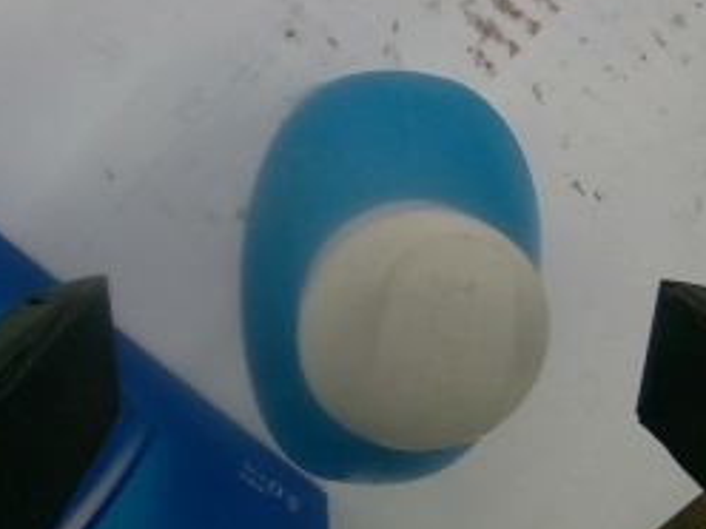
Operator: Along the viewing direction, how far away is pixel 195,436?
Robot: Looks like 24.5 cm.
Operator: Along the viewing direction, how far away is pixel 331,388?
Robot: Looks like 8.0 cm.
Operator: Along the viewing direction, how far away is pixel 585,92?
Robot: Looks like 26.4 cm.
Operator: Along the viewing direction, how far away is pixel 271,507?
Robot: Looks like 24.6 cm.
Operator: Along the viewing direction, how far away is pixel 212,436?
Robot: Looks like 25.6 cm.
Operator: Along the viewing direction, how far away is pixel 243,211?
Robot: Looks like 26.3 cm.
